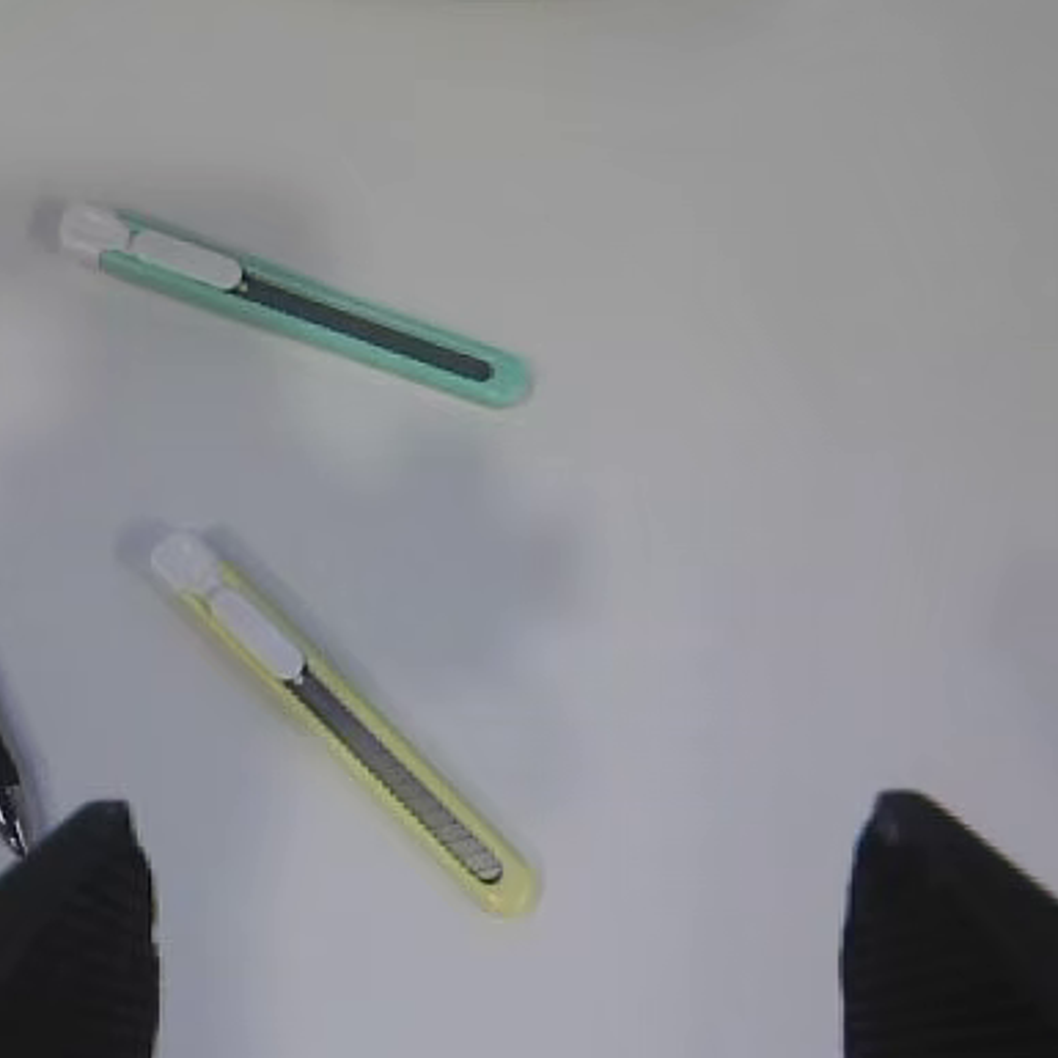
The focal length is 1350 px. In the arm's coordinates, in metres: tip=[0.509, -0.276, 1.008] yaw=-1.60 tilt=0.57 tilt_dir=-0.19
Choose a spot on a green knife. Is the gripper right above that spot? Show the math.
Green knife: pixel (298, 311)
Where the gripper would land: (391, 774)
Gap right in the picture ≈ -0.025 m
Gap up in the picture ≈ 0.121 m
Picture right, in the arm's axes = (cos(yaw), sin(yaw)) = (cos(-1.60), sin(-1.60)) = (-0.029, -1.000)
Picture up, in the arm's axes = (-sin(yaw), cos(yaw)) = (1.000, -0.029)
Move = gap right × picture right + gap up × picture up = -0.025 × (-0.029, -1.000) + 0.121 × (1.000, -0.029) = (0.122, 0.021) m
Target = tip + move = (0.509, -0.276) + (0.122, 0.021) = (0.631, -0.255) m
Length of the move = √(0.122² + 0.021²) = 0.124 m
Lined up (within 0.02 m)? 0.124 ≥ 0.02, so no
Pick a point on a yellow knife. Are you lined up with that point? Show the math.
Yellow knife: pixel (336, 721)
Where the gripper would land: (391, 774)
Gap right in the picture ≈ -0.013 m
Gap up in the picture ≈ 0.013 m
Picture right, in the arm's axes = (cos(yaw), sin(yaw)) = (cos(-1.60), sin(-1.60)) = (-0.029, -1.000)
Picture up, in the arm's axes = (-sin(yaw), cos(yaw)) = (1.000, -0.029)
Move = gap right × picture right + gap up × picture up = -0.013 × (-0.029, -1.000) + 0.013 × (1.000, -0.029) = (0.013, 0.013) m
Target = tip + move = (0.509, -0.276) + (0.013, 0.013) = (0.522, -0.263) m
Length of the move = √(0.013² + 0.013²) = 0.018 m
Lined up (within 0.02 m)? 0.018 < 0.02, so yes
